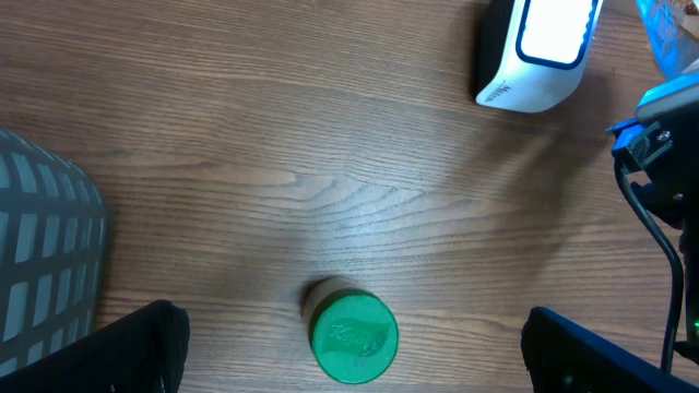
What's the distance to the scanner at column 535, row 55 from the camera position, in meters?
0.330 m
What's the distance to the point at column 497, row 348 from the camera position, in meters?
0.373 m
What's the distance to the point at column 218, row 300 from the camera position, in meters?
0.321 m
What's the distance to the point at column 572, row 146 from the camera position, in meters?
0.412 m
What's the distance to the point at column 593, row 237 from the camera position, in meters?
0.408 m
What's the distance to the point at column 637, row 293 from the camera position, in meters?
0.415 m
